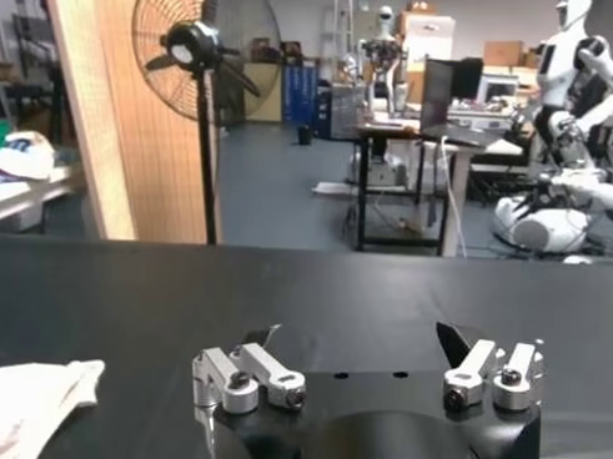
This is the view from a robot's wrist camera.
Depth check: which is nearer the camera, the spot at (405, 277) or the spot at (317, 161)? the spot at (405, 277)
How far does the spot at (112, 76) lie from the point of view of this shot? 182.1 centimetres
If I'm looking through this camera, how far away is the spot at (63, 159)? 109.3 centimetres
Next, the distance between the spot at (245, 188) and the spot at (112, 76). 197.1 centimetres
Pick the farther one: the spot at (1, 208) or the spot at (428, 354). the spot at (1, 208)
